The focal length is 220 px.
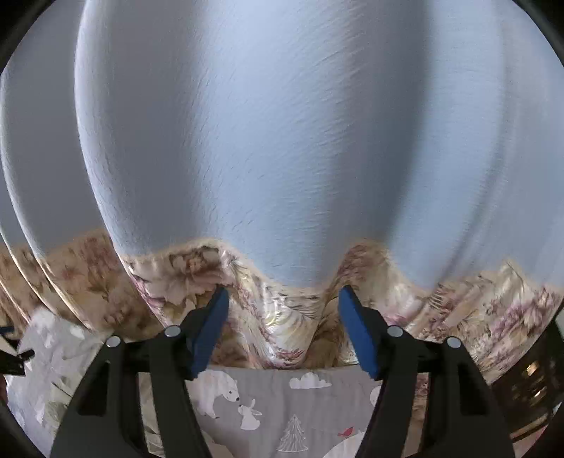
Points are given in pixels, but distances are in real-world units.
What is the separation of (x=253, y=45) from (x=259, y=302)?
0.316 metres

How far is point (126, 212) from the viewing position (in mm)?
228

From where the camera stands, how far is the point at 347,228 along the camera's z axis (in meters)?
0.224

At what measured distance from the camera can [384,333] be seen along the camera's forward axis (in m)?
0.067

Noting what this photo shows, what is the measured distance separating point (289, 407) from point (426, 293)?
0.299 meters

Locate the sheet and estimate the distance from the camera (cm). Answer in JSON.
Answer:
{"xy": [317, 404], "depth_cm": 29.8}

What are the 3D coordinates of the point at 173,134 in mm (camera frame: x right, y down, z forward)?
(-125, -111, 207)

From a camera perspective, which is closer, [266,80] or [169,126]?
[266,80]

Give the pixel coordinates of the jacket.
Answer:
[46, 398]

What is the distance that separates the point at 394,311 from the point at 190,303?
1.153ft

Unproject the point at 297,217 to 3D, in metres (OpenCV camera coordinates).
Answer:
(0.013, -0.013, 0.195)

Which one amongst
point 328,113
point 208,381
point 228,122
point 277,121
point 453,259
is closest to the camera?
point 328,113

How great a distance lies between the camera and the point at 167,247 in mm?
283

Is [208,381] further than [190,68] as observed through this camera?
Yes

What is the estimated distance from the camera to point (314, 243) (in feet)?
0.668

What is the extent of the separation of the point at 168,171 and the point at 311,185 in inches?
6.94

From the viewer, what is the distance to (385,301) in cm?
29.6

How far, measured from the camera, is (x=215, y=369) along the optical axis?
349mm

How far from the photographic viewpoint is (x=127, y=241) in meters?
0.249
